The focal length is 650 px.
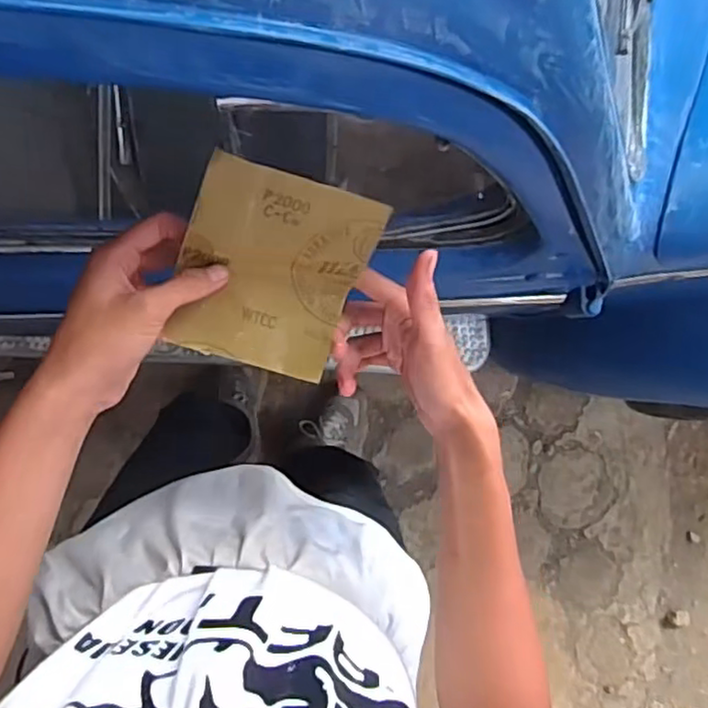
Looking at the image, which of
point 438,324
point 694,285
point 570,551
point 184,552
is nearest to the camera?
point 438,324

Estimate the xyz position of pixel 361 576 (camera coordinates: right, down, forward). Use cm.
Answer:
(0.6, 18.8, 54.6)

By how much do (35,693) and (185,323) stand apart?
0.715 ft

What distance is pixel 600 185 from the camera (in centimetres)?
50.8

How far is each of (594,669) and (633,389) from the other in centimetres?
69.0

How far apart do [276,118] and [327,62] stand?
1.397 ft

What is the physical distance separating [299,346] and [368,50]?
0.642 feet

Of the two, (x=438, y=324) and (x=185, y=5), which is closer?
(x=185, y=5)

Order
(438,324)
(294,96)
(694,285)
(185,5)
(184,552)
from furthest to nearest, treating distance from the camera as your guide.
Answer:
(694,285)
(294,96)
(184,552)
(438,324)
(185,5)

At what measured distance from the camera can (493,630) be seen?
434 millimetres

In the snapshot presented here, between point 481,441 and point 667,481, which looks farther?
point 667,481

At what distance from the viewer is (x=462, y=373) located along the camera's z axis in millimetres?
433

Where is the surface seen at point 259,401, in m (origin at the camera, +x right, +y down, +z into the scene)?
(-0.213, 0.108, 1.462)

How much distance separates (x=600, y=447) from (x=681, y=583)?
0.40 m

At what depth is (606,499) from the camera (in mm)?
1507

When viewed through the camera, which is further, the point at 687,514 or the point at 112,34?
the point at 687,514

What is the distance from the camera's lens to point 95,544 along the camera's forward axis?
537 mm

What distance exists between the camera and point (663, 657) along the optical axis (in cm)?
153.5

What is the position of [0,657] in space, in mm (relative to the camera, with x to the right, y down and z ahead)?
(-206, 177, 377)

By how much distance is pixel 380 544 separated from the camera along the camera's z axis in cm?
59.2

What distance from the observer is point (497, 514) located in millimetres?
439

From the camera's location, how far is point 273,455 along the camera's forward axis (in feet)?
4.76

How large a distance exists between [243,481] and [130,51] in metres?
0.38
